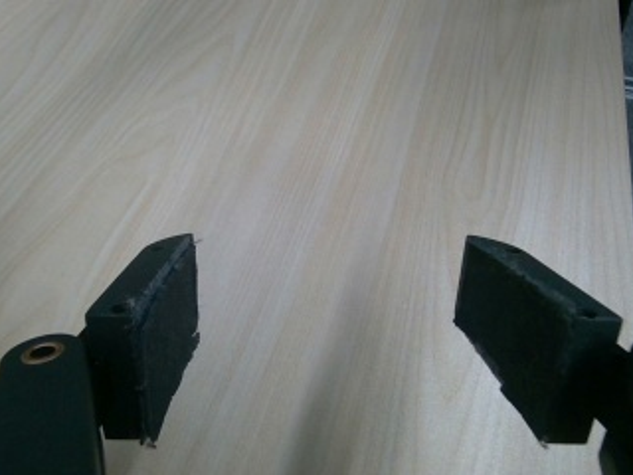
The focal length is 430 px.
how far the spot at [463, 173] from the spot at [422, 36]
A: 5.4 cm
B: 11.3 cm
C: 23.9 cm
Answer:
B
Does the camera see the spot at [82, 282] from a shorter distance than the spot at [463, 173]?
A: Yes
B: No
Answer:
A
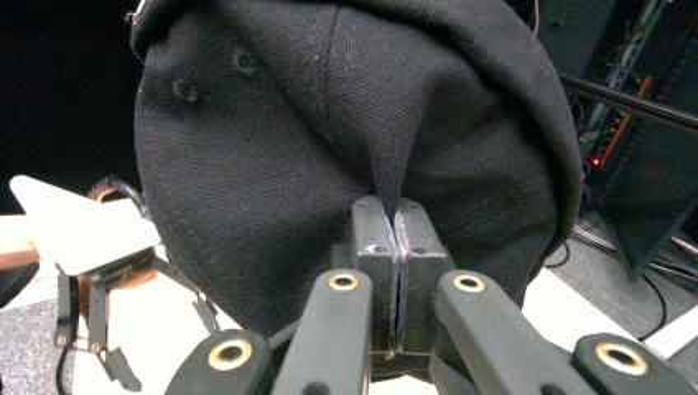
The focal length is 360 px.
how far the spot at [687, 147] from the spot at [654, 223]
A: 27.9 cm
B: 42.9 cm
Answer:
A
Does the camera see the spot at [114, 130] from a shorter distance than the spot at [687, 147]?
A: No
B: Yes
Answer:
B
